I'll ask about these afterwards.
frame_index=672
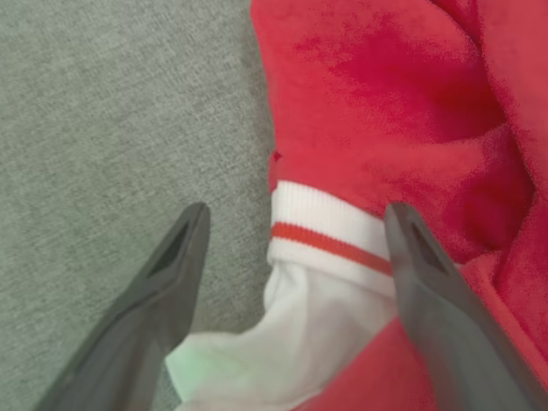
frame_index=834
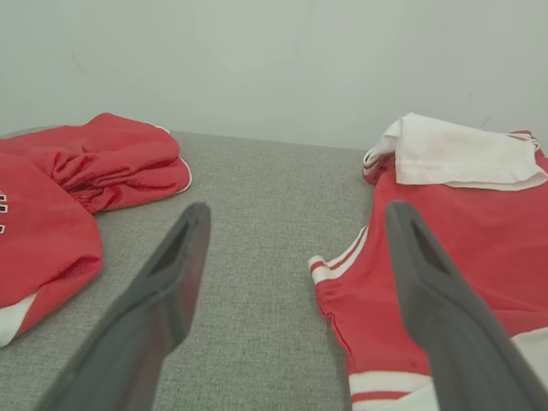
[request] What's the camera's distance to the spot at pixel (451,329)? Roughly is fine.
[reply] 7 centimetres.
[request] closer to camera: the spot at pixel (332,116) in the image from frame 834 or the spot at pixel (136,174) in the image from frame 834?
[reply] The spot at pixel (136,174) in the image from frame 834.
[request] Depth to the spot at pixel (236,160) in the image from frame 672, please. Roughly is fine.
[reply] 13 centimetres.
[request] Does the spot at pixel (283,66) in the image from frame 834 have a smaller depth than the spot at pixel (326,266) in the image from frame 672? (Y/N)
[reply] N.
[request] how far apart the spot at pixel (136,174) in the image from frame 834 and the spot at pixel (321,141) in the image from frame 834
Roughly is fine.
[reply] 36 centimetres.
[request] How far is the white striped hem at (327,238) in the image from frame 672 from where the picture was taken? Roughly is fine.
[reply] 11 centimetres.
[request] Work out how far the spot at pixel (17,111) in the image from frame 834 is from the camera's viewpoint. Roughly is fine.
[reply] 65 centimetres.
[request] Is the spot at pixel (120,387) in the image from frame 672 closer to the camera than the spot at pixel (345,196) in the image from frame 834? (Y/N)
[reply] Y.
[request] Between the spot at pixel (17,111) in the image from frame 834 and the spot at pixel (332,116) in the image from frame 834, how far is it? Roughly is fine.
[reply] 46 centimetres.
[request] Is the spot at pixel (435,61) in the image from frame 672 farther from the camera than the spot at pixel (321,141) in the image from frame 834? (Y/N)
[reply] N.
